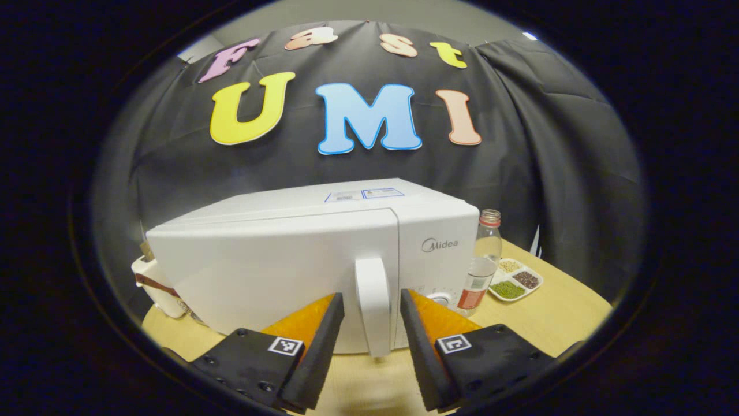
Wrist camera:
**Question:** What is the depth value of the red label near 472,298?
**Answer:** 0.253 meters.

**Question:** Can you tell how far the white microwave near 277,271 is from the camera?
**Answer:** 0.135 meters.

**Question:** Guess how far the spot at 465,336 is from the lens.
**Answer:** 0.063 meters.

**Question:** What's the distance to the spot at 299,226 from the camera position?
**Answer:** 0.129 meters.

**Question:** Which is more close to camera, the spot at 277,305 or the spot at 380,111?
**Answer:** The spot at 277,305.

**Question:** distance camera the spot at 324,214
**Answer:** 0.149 meters.

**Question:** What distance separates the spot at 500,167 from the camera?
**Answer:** 0.654 meters.

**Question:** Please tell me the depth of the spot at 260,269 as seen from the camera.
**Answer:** 0.133 meters.

